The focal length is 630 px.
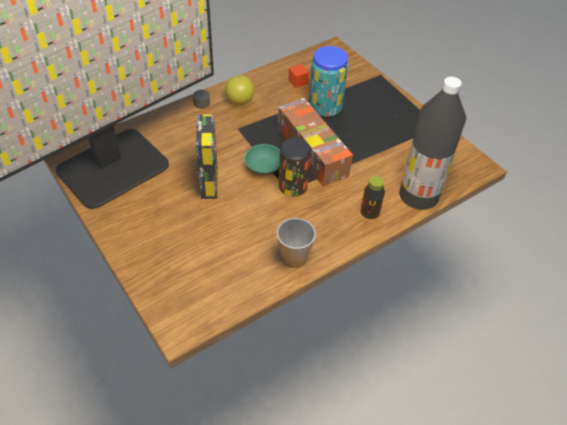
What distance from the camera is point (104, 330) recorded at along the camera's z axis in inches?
81.20

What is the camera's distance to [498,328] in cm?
212.7

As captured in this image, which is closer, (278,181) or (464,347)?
(278,181)

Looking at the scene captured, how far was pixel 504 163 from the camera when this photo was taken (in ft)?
8.656

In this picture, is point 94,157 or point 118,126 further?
point 118,126

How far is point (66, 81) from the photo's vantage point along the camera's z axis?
1188mm

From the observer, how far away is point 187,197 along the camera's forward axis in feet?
4.506

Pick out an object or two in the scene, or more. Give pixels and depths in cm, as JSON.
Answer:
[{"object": "monitor", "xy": [55, 84], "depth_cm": 117.5}, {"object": "bottle", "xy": [433, 147], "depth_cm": 123.3}, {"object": "cylinder", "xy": [201, 99], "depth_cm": 154.9}, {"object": "bowl", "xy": [262, 158], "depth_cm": 145.2}]

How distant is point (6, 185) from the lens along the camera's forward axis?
97.06 inches

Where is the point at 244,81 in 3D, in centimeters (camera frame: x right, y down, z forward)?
(-9.7, -32.3, 153.7)

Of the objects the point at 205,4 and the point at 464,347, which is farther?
the point at 464,347

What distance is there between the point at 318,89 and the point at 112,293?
3.636 ft

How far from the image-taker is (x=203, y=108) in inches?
61.72

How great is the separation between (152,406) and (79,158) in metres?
0.865

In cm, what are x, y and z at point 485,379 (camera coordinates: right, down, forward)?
(63.7, 52.9, 200.4)

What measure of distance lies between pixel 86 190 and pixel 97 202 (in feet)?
0.157

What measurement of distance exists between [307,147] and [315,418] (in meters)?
0.962

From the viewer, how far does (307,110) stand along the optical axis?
146.5 cm
